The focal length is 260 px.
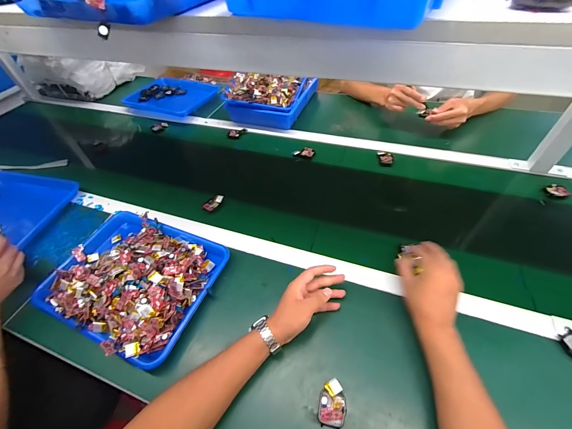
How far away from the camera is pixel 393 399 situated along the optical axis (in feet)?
1.29

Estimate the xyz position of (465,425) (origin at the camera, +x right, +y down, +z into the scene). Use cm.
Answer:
(22.0, 25.8, 32.3)

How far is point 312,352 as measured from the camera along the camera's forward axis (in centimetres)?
44.4

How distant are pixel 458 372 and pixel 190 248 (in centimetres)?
50.2

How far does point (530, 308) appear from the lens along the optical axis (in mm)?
466

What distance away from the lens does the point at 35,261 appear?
590mm

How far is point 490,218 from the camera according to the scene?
84.3 cm

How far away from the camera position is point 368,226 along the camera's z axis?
119.6 centimetres

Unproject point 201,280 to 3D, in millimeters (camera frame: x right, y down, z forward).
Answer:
(-170, 132, 530)

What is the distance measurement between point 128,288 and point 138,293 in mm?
31

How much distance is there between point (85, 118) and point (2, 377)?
3.509 ft

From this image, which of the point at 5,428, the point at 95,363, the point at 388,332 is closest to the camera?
the point at 388,332

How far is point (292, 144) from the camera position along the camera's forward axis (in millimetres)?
961

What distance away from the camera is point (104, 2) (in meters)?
0.24

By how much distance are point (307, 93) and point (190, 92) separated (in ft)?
1.62

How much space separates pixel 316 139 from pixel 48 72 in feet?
3.40

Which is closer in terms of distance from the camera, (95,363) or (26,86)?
(95,363)

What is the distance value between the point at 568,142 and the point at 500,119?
248 millimetres

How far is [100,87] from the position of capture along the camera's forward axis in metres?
1.05

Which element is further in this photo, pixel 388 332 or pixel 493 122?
pixel 493 122

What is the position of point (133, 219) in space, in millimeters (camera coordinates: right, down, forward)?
(-374, 12, 647)

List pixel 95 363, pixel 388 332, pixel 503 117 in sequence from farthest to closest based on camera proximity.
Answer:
pixel 503 117, pixel 95 363, pixel 388 332

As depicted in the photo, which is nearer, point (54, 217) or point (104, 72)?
point (54, 217)
